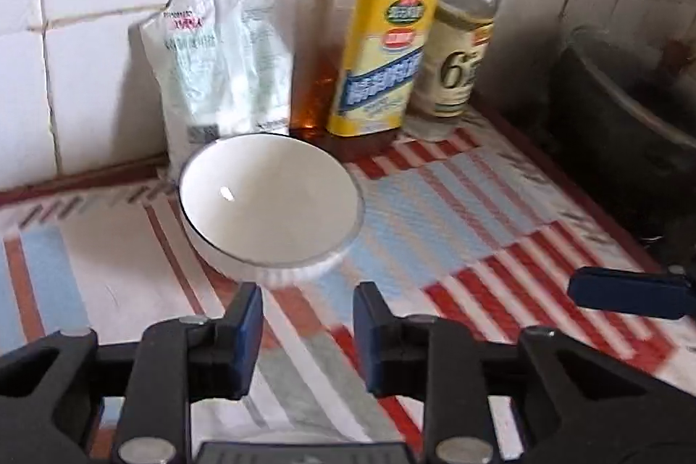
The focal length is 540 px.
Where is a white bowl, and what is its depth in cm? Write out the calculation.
Pixel: (269, 207)
Edges: (181, 210), (363, 210)
Apparent size = 363 - 181 = 182 px
Real size ≈ 11.5 cm
Depth = focal length * real size / apparent size = 540 * 11.5 / 182 = 34.1 cm
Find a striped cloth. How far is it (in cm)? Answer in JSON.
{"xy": [471, 236], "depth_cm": 42.7}
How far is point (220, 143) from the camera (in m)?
0.37
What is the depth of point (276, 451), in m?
0.06
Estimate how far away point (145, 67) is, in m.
0.38
